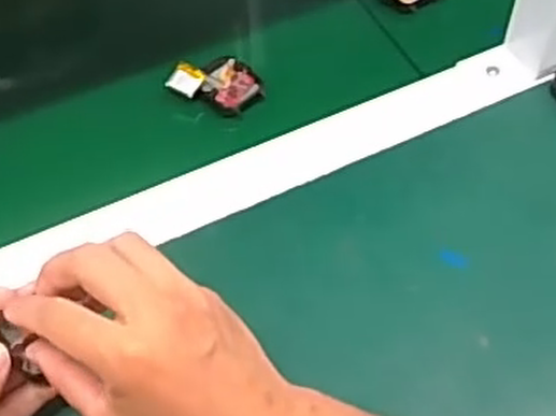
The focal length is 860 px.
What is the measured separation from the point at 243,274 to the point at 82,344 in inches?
6.12

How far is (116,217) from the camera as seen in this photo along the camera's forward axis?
53.0 centimetres

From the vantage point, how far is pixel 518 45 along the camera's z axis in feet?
1.922

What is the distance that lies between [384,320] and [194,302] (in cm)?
15.2

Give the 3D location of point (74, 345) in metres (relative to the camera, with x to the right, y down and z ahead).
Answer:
(-0.087, 0.059, 0.370)

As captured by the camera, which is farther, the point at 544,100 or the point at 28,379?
the point at 544,100

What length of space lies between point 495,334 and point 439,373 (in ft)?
0.129

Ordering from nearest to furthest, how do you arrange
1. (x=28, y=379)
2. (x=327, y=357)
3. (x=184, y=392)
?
(x=184, y=392), (x=28, y=379), (x=327, y=357)

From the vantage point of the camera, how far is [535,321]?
48.2 cm

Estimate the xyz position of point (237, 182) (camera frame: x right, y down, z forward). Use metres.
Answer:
(-0.025, -0.016, 0.542)

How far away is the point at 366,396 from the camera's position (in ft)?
1.560

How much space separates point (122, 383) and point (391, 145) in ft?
0.861

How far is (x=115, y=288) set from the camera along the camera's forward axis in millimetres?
376

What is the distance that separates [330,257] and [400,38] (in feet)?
0.630

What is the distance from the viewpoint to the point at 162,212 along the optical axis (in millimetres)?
530

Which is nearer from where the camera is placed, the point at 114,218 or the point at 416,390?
the point at 416,390

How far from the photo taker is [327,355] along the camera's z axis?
488mm

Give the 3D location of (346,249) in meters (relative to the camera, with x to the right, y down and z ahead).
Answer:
(0.041, 0.025, 0.516)

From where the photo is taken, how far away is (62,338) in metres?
0.374

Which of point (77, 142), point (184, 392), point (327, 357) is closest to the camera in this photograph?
point (184, 392)

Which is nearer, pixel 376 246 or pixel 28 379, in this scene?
pixel 28 379

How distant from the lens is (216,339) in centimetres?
38.5

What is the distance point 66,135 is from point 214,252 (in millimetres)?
131
